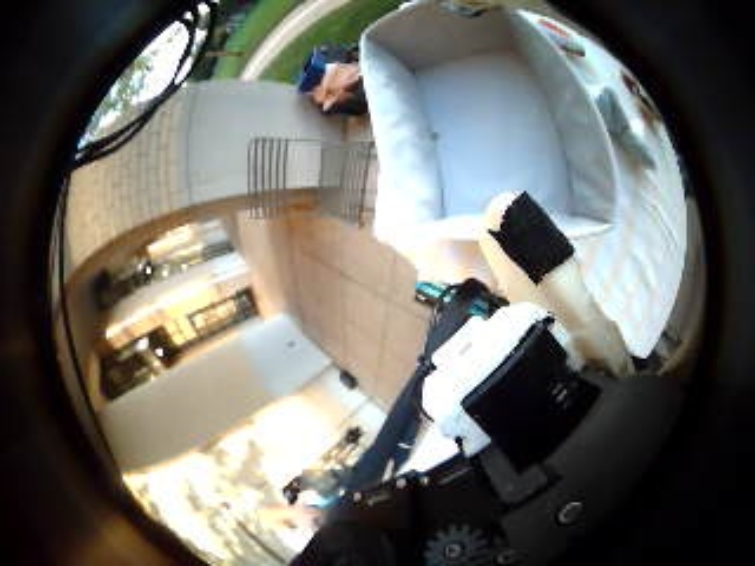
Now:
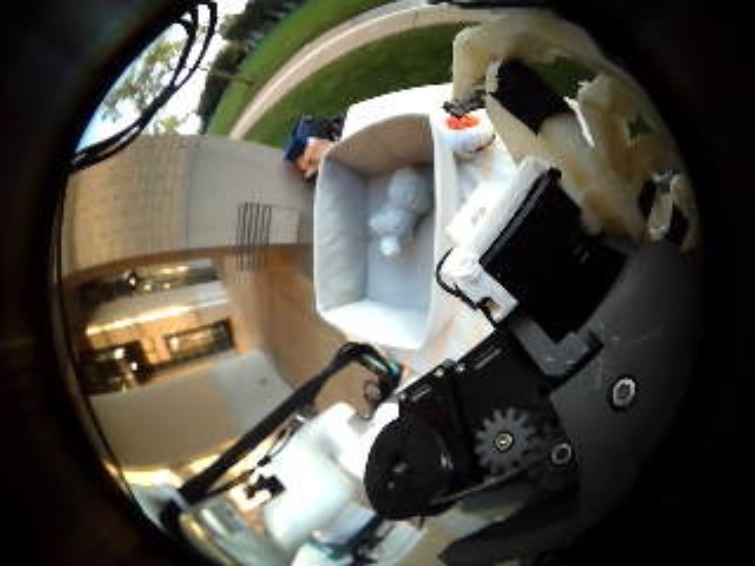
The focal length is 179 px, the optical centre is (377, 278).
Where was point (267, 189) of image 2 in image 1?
[281, 125]
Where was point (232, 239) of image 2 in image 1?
[243, 185]
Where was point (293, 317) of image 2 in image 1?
[318, 273]
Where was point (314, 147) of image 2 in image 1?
[334, 74]
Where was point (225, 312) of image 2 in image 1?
[245, 281]
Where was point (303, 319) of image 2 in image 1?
[328, 276]
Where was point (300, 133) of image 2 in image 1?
[316, 61]
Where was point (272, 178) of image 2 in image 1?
[285, 112]
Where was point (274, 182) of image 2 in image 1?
[288, 118]
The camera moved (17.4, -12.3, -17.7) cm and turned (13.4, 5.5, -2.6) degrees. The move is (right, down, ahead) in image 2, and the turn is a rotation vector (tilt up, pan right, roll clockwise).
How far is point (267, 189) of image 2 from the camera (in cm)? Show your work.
Match in image 1: (281, 125)
Lens distortion: too large to triangulate
Estimated depth ≈ 118.3 cm
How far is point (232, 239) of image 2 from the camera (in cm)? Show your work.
Match in image 1: (243, 185)
Lens distortion: too large to triangulate
Estimated depth ≈ 108.1 cm
